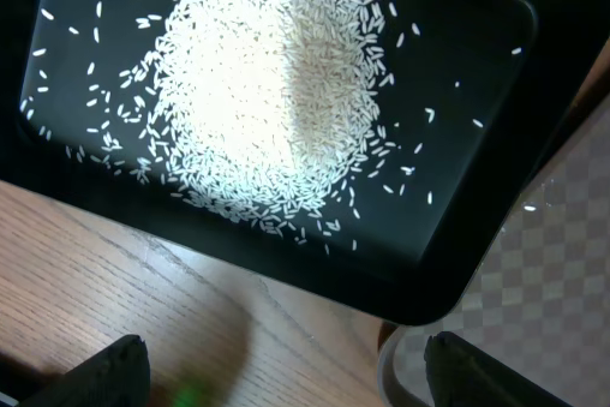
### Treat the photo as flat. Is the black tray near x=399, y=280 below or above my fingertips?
Above.

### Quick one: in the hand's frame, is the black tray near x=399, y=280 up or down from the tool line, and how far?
Down: 6.7 cm.

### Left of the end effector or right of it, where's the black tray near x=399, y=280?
Right.

